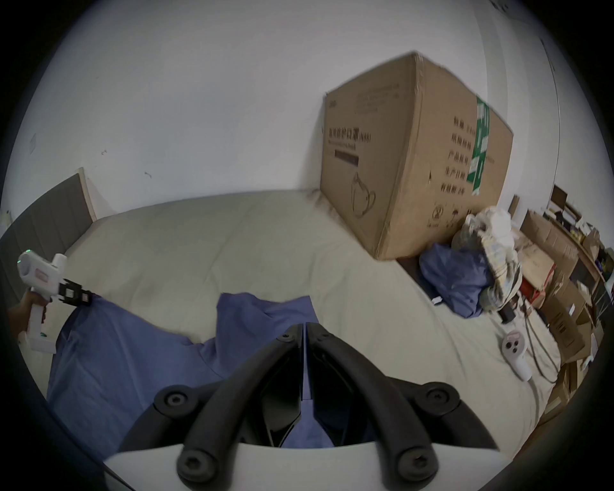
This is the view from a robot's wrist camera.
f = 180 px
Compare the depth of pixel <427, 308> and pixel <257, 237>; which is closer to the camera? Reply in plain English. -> Between pixel <427, 308> and pixel <257, 237>, the lens is nearest to pixel <427, 308>.
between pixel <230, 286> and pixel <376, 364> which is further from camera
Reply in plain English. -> Looking at pixel <230, 286> and pixel <376, 364>, the one further back is pixel <230, 286>.
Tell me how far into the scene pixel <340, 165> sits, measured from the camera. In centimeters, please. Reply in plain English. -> Relative to the camera, pixel <340, 165> sits at a depth of 61.9 cm.
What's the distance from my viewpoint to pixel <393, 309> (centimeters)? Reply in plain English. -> From where the picture was taken, pixel <393, 309> is about 30.7 cm away.
